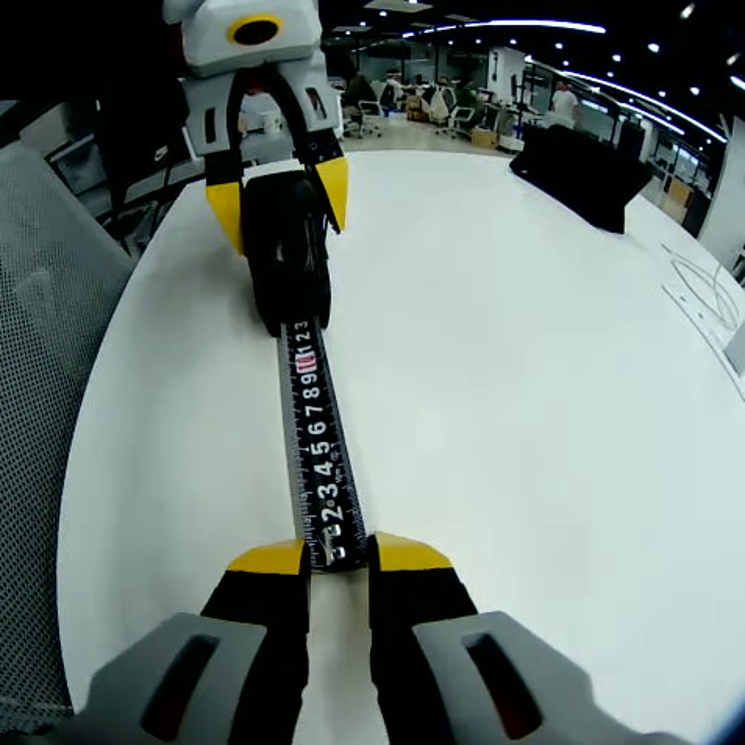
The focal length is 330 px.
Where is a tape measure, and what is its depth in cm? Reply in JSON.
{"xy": [328, 514], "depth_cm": 12.4}
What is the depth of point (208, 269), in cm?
25.9
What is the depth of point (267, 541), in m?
0.127
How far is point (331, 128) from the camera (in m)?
0.158
